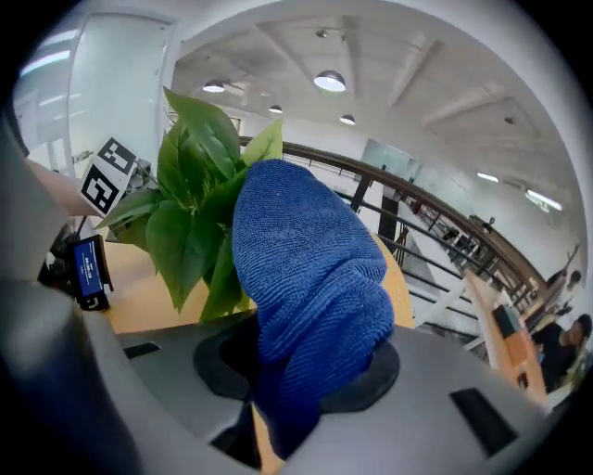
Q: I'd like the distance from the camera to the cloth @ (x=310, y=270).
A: 7.0 centimeters
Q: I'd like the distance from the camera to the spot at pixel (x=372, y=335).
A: 5.1 centimeters
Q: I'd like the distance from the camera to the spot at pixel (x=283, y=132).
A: 446.4 centimeters
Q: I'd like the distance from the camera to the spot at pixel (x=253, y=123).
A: 433.4 centimeters
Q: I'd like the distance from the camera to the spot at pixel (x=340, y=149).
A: 441.0 centimeters
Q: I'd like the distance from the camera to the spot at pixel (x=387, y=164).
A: 418.1 centimeters
